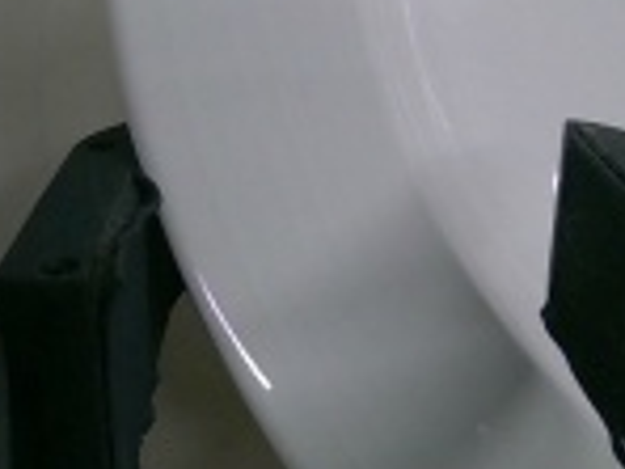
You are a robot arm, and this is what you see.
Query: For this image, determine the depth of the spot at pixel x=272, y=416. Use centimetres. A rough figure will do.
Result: 8 cm
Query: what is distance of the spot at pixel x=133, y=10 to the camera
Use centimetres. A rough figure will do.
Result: 8 cm
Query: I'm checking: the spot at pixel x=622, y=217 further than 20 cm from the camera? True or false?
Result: false
